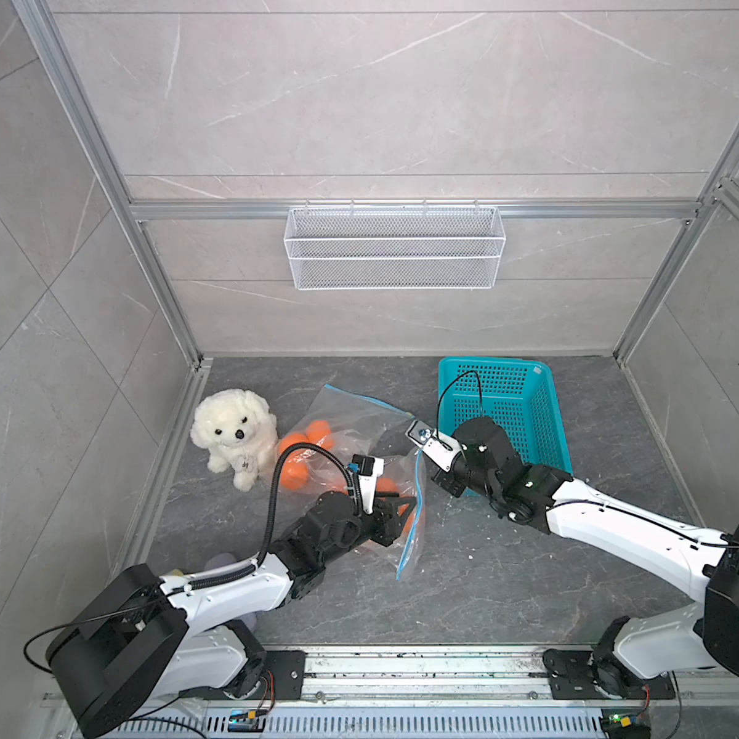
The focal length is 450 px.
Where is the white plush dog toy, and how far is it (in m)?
(238, 428), 0.861 m
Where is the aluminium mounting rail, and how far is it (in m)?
(490, 677), 0.762 m
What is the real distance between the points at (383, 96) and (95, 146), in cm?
53.4
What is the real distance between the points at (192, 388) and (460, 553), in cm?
80.9
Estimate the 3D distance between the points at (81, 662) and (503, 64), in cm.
99.6
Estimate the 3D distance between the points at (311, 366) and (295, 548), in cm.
63.2
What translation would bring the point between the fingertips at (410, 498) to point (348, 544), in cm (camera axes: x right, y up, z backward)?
-10.2, -4.5, 11.6
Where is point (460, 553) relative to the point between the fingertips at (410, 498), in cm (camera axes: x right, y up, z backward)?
10.3, -12.6, -7.5
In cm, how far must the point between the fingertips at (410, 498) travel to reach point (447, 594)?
19.9
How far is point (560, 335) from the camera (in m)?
1.219
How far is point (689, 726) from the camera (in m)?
0.705
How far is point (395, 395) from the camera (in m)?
1.139
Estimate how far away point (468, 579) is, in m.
0.856
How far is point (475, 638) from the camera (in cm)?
79.3
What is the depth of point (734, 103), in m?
0.801
